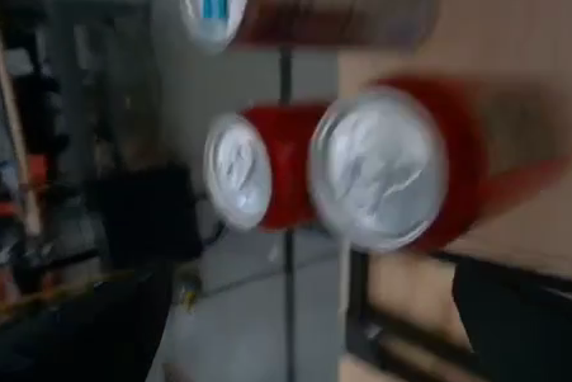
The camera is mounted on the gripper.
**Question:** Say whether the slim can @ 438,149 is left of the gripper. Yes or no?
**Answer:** No

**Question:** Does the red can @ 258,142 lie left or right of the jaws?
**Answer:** Hmm, left.

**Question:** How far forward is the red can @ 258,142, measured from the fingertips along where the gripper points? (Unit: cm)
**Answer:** Close to 7.3 cm.

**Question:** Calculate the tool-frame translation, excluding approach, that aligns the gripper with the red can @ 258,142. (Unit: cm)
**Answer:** The sideways and vertical offset from the gripper's axis to the red can @ 258,142 is 1.9 cm to the left and 2.3 cm up.

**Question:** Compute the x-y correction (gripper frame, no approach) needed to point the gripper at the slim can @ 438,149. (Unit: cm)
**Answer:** The gripper should go 3.5 cm to the right and 3.2 cm up.

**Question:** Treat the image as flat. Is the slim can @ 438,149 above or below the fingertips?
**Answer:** In the image, the slim can @ 438,149 is above the fingertips.

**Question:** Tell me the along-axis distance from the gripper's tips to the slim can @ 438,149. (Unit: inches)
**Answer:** Approximately 0.7 in.

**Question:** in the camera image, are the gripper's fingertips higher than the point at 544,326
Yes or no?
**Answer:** Yes.

